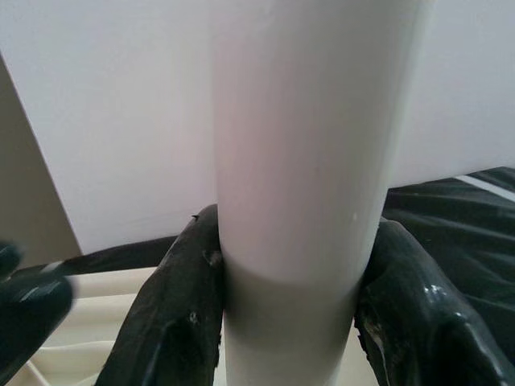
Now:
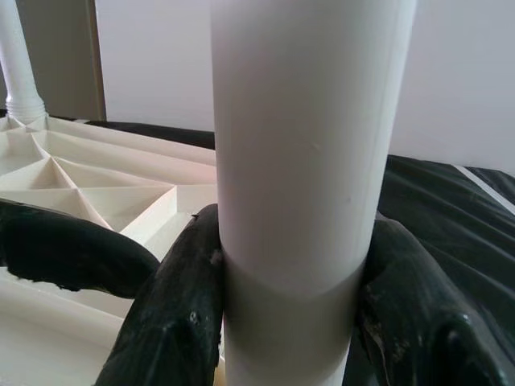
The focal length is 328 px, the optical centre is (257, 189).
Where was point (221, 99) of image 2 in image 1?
moved
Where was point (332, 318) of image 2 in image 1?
on the gripper
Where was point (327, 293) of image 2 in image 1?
moved
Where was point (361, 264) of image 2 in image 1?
on the gripper
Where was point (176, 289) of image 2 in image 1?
on the gripper
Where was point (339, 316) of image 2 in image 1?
on the gripper
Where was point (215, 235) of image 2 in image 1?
on the gripper
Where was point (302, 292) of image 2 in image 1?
moved
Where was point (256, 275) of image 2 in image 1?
moved
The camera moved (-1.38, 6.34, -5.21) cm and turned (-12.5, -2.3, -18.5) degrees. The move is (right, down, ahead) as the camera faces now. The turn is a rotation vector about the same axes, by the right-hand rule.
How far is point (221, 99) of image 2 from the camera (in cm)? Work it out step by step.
Same point in image 1: it moved, so can't triangulate
Depth by eye: about 6.1 cm
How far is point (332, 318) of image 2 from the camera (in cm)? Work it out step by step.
Same point in image 1: it moves with the camera, so can't triangulate
Depth by eye: about 7.0 cm
